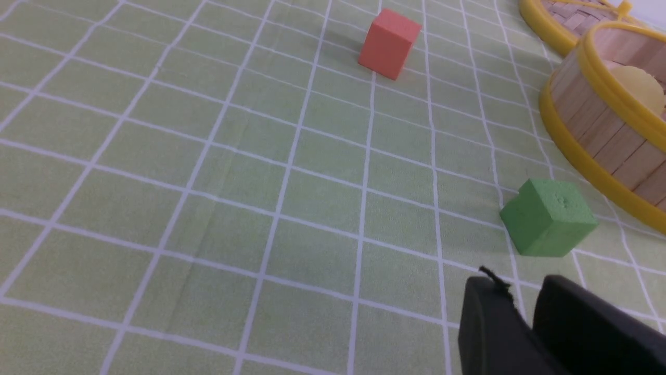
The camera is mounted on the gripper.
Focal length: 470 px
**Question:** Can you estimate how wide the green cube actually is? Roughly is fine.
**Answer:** 5 cm.

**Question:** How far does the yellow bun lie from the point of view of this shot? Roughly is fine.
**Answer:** 38 cm.

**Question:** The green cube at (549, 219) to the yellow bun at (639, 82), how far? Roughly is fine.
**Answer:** 19 cm.

